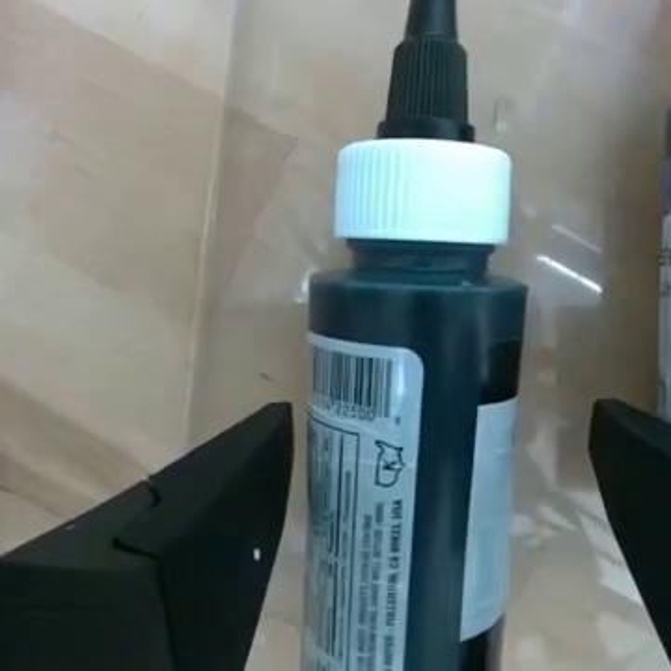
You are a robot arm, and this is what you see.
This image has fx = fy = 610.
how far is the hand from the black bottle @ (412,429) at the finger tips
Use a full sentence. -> Right now, the black bottle @ (412,429) is 27 mm from the gripper tips.
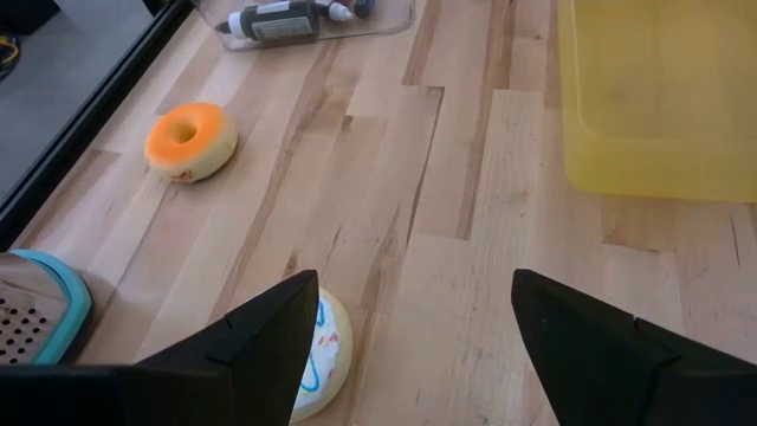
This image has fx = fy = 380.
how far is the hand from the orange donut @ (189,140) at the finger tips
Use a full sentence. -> Right now, the orange donut @ (189,140) is 303 mm from the gripper tips.
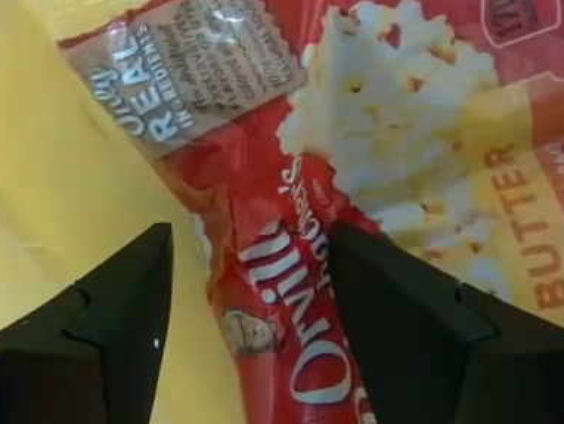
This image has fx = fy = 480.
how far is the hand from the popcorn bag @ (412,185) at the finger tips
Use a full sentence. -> Right now, the popcorn bag @ (412,185) is 35 mm from the gripper tips.
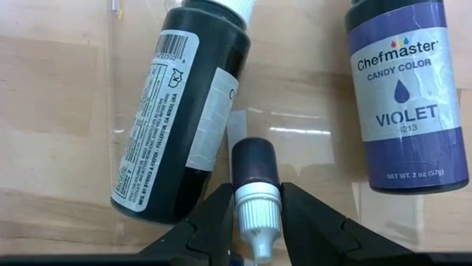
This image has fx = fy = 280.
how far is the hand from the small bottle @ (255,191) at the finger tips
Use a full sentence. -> Right now, the small bottle @ (255,191) is 15 mm from the gripper tips.
